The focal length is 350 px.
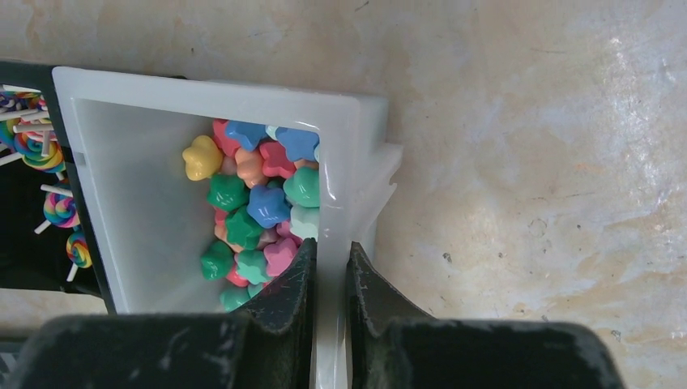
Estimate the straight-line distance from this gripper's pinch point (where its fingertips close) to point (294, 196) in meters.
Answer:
0.035

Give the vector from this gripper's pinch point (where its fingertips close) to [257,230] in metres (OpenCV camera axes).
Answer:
(-0.043, -0.002, 0.043)

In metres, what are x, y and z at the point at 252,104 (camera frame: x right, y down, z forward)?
(-0.028, -0.028, 0.106)

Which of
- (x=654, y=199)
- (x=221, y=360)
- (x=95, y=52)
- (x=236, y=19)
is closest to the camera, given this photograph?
(x=221, y=360)

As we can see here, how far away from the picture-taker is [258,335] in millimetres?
35

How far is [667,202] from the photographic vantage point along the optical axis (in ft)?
0.454

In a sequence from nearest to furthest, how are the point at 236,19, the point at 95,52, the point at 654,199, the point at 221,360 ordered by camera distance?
the point at 221,360, the point at 654,199, the point at 236,19, the point at 95,52

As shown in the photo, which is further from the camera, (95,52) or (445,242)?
(95,52)

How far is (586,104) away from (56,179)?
0.991 feet

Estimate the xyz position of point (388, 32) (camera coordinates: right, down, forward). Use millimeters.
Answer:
(20, -73, 155)

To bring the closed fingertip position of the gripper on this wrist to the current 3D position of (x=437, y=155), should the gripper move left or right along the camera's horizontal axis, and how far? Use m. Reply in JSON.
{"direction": "right", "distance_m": 0.049}

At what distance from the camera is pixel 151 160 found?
16.7 centimetres

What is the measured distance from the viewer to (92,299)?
1.137ft

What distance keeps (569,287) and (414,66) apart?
12.6 cm

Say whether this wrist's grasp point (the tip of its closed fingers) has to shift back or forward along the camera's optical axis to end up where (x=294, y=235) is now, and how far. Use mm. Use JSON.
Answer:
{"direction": "forward", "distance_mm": 37}

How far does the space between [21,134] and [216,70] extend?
12.0 centimetres

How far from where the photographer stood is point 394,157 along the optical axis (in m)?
0.164

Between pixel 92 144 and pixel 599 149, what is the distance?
0.206m

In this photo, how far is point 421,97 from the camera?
0.159 meters

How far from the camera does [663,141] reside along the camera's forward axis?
0.433 feet

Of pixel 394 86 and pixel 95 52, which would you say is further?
pixel 95 52

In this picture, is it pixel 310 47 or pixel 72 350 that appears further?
pixel 310 47

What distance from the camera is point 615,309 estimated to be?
0.161 m

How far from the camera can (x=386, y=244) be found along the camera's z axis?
0.638 feet

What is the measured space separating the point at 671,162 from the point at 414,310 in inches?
5.09

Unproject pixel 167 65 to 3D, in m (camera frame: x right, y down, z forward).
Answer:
(-0.105, -0.078, 0.207)

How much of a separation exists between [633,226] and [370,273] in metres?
0.122
